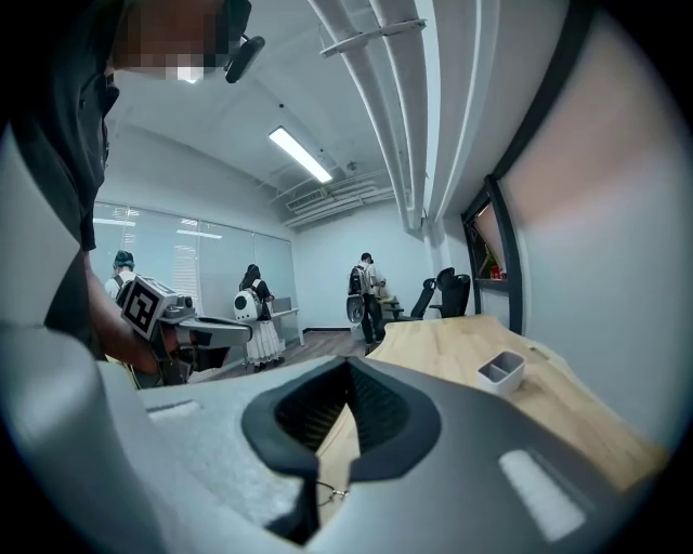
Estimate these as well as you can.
Of the spot at (406, 172) and the spot at (340, 310), the shallower in depth is the spot at (406, 172).
The range from the camera to the spot at (386, 134) is 0.9 m.
Measured from the camera, the closer of the spot at (376, 221) and the spot at (232, 361) is the spot at (232, 361).
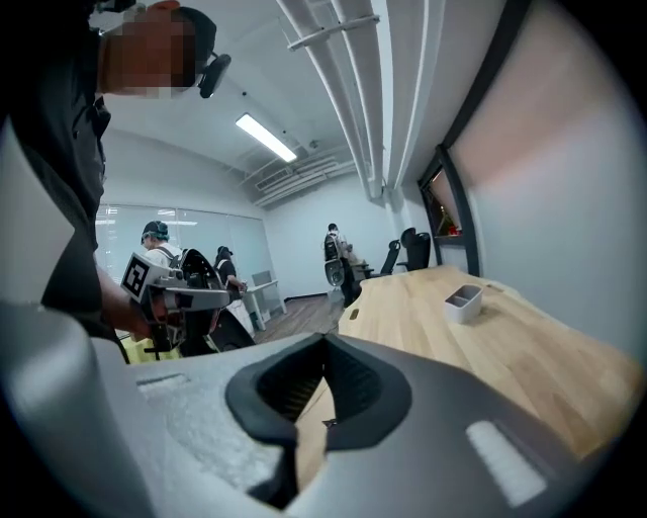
Of the spot at (271, 204) and the spot at (303, 313), the shallower in depth is the spot at (303, 313).
The range from the camera to the spot at (270, 267) is 4.0 m.
Measured from the camera, the closer of the spot at (225, 295) and the spot at (443, 189) is the spot at (225, 295).
